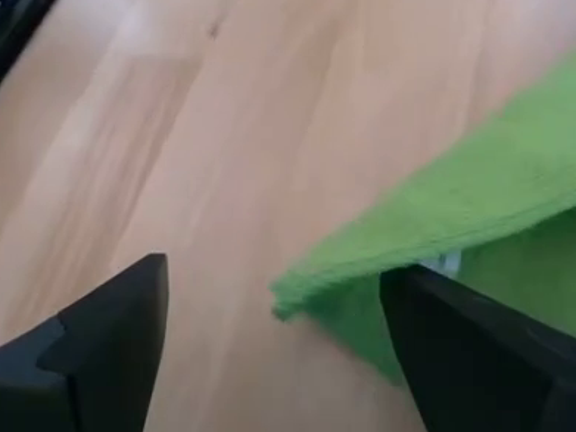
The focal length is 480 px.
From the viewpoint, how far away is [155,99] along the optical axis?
176mm

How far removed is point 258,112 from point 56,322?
4.43 inches

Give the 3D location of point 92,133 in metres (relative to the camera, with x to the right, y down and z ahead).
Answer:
(-0.074, -0.031, 0.173)

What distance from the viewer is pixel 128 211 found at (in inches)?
6.07

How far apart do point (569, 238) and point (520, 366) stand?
0.073 m

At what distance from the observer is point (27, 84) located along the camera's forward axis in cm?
19.2

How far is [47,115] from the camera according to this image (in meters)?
0.182

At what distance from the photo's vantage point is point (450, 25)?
17.1 cm

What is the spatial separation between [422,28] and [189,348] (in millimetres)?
133

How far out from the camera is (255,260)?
0.140m

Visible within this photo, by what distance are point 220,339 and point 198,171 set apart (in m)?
0.057

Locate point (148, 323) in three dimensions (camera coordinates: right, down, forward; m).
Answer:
(-0.026, 0.020, 0.085)

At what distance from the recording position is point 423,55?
16.7 centimetres

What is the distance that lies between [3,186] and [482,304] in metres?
0.164

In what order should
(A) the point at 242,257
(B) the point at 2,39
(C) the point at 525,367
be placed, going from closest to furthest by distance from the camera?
(C) the point at 525,367 → (A) the point at 242,257 → (B) the point at 2,39

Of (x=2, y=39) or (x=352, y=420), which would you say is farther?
(x=2, y=39)

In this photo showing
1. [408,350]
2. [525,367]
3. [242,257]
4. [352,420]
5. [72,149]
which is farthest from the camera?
[72,149]

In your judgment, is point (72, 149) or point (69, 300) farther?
point (72, 149)

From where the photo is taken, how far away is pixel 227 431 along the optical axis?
0.391ft

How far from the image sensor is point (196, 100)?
0.566ft

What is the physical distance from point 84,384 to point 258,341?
0.237 feet

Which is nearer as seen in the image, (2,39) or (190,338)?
(190,338)

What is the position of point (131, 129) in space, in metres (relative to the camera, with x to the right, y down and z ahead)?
(-0.058, -0.032, 0.171)
